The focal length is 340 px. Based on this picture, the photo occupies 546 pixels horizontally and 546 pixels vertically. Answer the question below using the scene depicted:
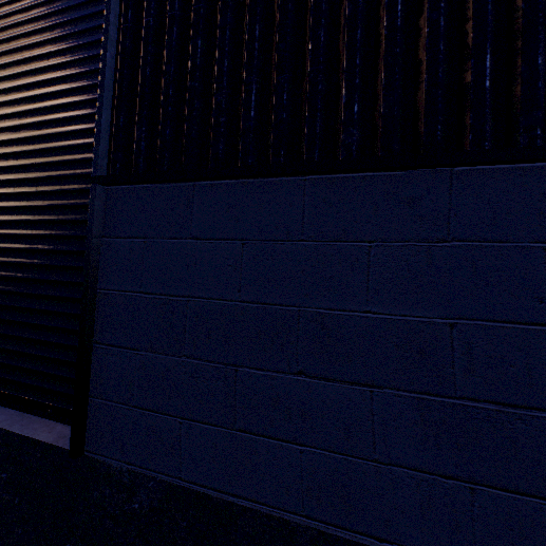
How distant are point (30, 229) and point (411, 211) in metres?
2.60

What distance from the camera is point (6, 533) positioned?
2.20 metres

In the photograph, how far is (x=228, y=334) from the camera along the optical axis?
1639 mm

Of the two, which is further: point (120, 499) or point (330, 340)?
point (120, 499)

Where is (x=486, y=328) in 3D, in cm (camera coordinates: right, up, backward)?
(79, -20, -123)

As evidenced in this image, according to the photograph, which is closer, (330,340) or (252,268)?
(330,340)

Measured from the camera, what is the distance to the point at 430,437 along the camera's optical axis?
1301mm

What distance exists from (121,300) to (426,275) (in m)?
1.55

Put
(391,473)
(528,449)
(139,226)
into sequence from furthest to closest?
1. (139,226)
2. (391,473)
3. (528,449)

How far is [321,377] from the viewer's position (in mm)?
1465

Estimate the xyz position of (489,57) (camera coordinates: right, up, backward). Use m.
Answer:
(0.83, 0.83, -1.22)

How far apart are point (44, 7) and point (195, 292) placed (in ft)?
8.58

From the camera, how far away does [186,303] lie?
1734 mm

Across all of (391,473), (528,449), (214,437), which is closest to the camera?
(528,449)

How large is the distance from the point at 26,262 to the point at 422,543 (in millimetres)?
2849

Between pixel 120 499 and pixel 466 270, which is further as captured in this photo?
pixel 120 499

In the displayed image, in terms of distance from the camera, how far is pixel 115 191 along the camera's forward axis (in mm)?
1930

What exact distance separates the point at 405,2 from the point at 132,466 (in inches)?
100

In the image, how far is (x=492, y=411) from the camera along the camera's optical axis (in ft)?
4.01

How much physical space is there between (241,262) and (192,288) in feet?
0.99

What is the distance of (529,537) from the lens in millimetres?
1181

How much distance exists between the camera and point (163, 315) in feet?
5.86

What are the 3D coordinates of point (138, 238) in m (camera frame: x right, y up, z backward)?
(-0.72, 0.19, -1.86)
